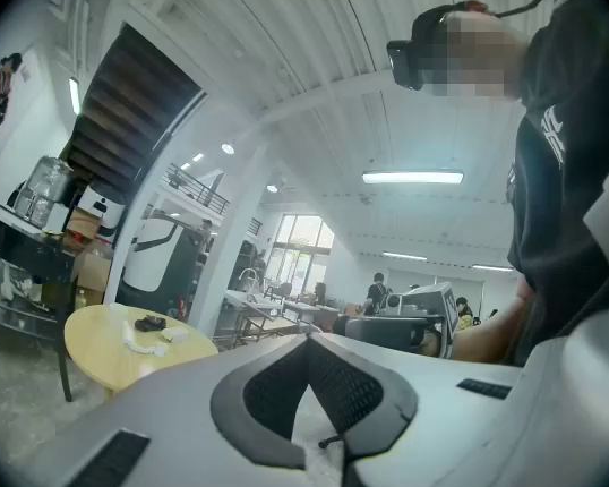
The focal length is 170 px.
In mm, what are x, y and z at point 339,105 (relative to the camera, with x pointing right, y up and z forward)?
(347, 1439, 1508)

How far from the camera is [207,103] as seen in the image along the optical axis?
1.405m

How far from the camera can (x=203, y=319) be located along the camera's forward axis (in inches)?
57.19

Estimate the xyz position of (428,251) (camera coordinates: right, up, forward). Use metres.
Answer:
(3.350, -0.208, 4.029)

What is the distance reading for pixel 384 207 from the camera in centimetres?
299.6

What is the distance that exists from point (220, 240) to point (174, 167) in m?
6.258

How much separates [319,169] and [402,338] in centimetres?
275.9

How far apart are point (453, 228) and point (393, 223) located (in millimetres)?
1228

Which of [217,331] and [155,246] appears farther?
[217,331]

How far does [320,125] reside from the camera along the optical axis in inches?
71.23

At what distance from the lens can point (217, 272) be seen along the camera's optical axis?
5.164 ft

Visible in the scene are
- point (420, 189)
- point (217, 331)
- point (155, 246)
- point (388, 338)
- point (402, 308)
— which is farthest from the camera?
point (420, 189)

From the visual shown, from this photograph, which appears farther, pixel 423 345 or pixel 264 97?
pixel 264 97

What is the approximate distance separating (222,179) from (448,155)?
7.717 m

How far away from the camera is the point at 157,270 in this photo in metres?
1.409

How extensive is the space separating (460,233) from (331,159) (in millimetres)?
2999

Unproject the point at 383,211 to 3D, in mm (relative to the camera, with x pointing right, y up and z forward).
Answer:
(1512, 633, 3109)

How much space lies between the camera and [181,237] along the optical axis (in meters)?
1.598

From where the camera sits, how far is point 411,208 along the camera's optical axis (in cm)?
272.4

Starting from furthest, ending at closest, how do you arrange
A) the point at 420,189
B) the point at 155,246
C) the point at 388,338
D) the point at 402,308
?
the point at 420,189 > the point at 155,246 > the point at 402,308 > the point at 388,338

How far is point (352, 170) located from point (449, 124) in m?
1.393

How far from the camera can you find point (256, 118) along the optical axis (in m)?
1.704
